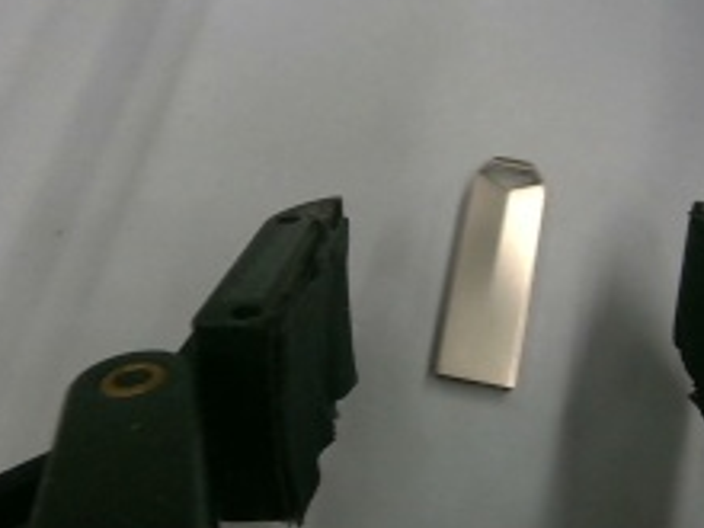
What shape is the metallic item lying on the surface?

A long, narrow bar with an angled end

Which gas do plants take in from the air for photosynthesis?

Carbon dioxide

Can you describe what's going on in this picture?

A small, shiny metal object that looks like a USB stick lies on a plain, pale grey surface. Dark gripper fingers are visible on either side of it, with a gap between them and the object. Soft shadows fall across the surface.

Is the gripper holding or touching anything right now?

No, it's not holding anything.

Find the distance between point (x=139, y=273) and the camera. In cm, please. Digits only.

12.2

